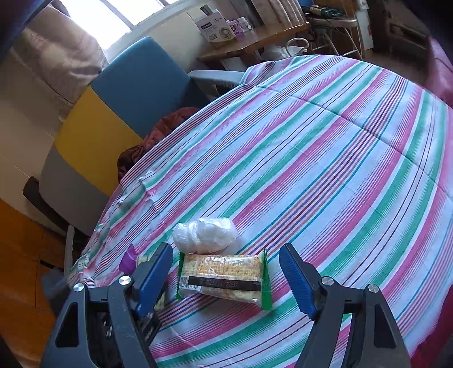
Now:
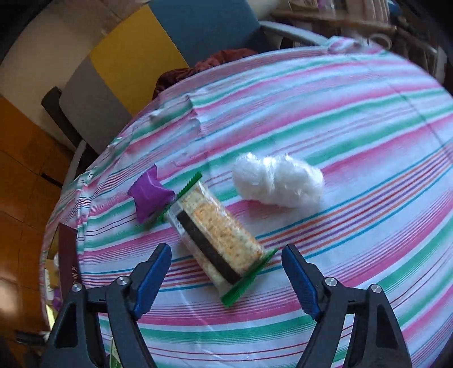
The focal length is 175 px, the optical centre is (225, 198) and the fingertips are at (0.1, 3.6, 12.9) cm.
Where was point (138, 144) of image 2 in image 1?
[116, 228]
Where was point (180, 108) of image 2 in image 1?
[137, 192]
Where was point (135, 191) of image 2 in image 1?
[122, 266]
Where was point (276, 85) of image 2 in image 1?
[199, 150]
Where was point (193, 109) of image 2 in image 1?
[146, 191]
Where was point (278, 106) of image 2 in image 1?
[202, 171]
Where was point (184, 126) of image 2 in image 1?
[144, 207]
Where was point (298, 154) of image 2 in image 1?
[221, 209]
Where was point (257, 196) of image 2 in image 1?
[192, 249]
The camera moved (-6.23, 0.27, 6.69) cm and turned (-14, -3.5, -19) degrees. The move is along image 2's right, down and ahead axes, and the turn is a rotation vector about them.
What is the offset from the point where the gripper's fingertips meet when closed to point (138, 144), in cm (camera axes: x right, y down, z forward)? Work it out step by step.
In image 1: (116, 228)
Lens distortion: too large to triangulate
Estimated depth ≈ 27.4 cm
Right of the camera ≈ -15.7 cm
Down from the camera ≈ -9.7 cm
From the fingertips = (right, down, depth) - fingertips = (-15.7, -9.7, 27.4) - (0.1, 3.6, 12.9) = (-15.8, -13.3, 14.5) cm
Between the fingers? no
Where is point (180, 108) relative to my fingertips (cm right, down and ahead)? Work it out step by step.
In image 1: (137, 192)
Lens distortion: too large to triangulate
Estimated depth ≈ 26.2 cm
Right of the camera ≈ -7.8 cm
Down from the camera ≈ -15.2 cm
From the fingertips = (right, down, depth) - fingertips = (-7.8, -15.2, 26.2) - (0.1, 3.6, 12.9) = (-7.9, -18.8, 13.3) cm
Between the fingers? no
